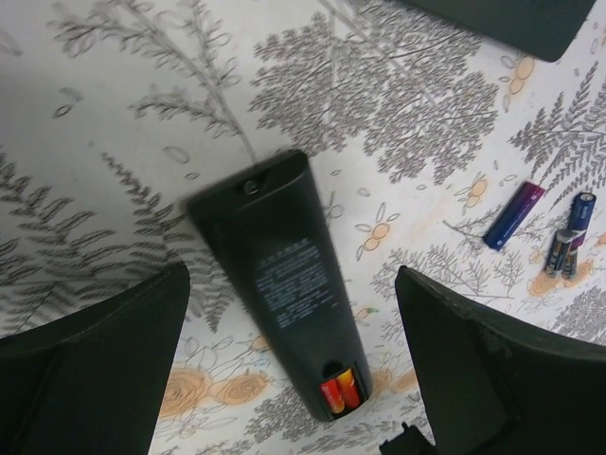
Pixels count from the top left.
How far back from the lens is the loose purple-blue battery at (514, 215)?
=> about 21.0 cm
Tell which is farther away: the point at (489, 108) or the point at (275, 47).
=> the point at (489, 108)
How far away does the remote at (285, 275) sit from the point where this was shot?
=> about 15.1 cm
From the camera's point of view, which is nearer: the point at (144, 255) or the point at (399, 203)?
=> the point at (144, 255)
What is the depth value of the point at (555, 144)?
=> about 20.1 cm
